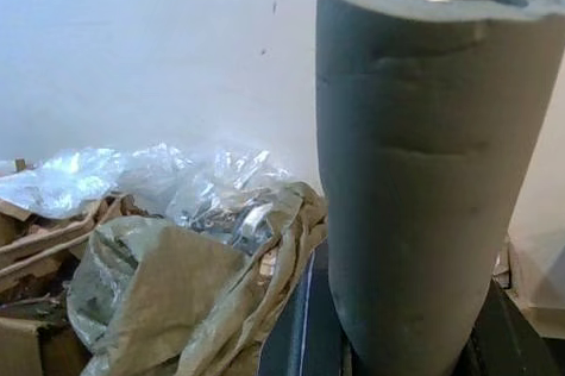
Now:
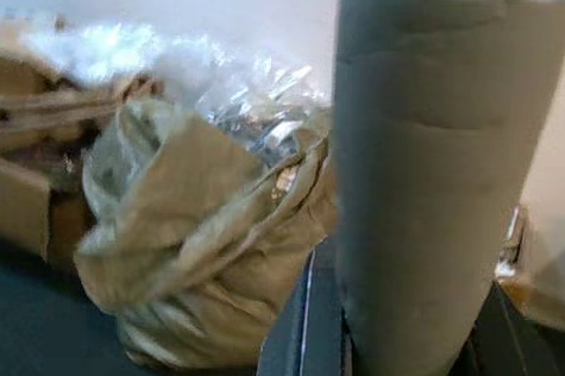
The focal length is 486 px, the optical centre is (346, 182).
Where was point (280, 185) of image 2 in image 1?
[263, 271]
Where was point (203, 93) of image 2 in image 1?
[172, 197]
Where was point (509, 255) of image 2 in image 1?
[502, 281]
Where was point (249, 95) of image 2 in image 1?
[216, 190]
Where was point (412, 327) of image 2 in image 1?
on the gripper
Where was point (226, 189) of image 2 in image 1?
[212, 288]
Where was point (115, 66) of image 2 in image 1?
[81, 191]
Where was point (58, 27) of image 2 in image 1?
[19, 167]
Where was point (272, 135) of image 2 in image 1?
[246, 223]
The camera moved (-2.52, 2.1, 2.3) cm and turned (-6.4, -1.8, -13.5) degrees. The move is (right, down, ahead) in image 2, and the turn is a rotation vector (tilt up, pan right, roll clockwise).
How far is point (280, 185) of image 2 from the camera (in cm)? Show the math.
In image 1: (263, 271)
Lens distortion: small
Without the rotation = (263, 271) rotated by (6.4, 1.8, 13.5) degrees = (268, 196)
Disparity in x = 268 - 280 = -12 px
Pixels from centre = 268 - 346 = -78 px
Depth = (focal length * move right - pixels from centre * move ahead) / disparity = (486 * (-2.52) - (-78) * 2.3) / (-12) = (-1224.72 - (-179.4)) / (-12) = -1045.32 / (-12) = 87.1 cm
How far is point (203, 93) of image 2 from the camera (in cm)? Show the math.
In image 1: (172, 197)
Lens distortion: small
Without the rotation = (172, 197) rotated by (6.4, 1.8, 13.5) degrees = (195, 104)
Disparity in y = 104 - 93 = 11 px
Pixels from centre = 104 - 182 = -78 px
Depth = (focal length * move down - pixels from centre * move ahead) / disparity = (486 * 2.1 - (-78) * 2.3) / 11 = (1020.6 - (-179.4)) / 11 = 1200 / 11 = 109.1 cm
